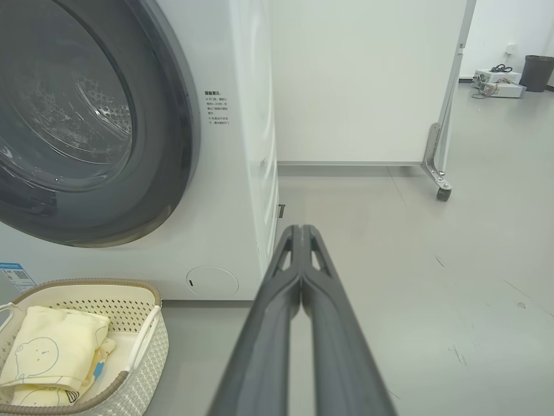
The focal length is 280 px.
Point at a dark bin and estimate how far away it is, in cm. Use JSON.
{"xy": [541, 71], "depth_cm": 222.2}
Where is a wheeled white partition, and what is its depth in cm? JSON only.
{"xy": [370, 81], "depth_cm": 91.9}
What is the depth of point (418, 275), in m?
0.725
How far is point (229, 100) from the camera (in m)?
0.385
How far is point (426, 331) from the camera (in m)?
0.594
